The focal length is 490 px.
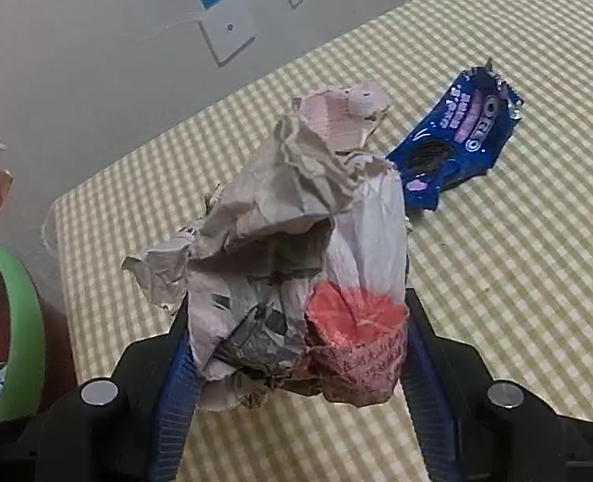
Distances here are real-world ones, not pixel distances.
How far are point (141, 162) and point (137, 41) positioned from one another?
0.962 feet

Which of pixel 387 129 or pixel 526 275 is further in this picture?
pixel 387 129

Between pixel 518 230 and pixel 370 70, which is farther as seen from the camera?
pixel 370 70

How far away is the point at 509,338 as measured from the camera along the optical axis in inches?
9.67

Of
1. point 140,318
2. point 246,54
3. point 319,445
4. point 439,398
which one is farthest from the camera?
point 246,54

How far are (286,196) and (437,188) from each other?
0.699 ft

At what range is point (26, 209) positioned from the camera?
59.8 cm

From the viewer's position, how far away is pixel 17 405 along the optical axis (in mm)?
298

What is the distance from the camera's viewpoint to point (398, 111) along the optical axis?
35.5cm

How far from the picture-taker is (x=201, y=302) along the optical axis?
0.315 ft

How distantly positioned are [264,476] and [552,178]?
251mm

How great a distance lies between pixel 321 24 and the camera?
860 millimetres

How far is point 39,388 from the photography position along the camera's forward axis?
0.316m

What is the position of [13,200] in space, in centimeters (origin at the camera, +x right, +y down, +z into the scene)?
(-38.0, -4.5, 57.6)

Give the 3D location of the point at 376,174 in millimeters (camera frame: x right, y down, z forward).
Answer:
(17, -14, 103)

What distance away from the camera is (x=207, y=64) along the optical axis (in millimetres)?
716

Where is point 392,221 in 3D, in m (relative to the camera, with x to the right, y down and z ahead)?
(0.020, -0.004, 0.101)

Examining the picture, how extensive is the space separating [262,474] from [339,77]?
1.018 ft

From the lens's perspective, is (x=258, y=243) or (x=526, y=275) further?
(x=526, y=275)

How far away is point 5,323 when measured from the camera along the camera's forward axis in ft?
1.171

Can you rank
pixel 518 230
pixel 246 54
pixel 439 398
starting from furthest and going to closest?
pixel 246 54 > pixel 518 230 > pixel 439 398

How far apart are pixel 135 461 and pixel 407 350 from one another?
0.196 feet

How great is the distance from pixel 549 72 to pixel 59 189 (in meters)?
0.610
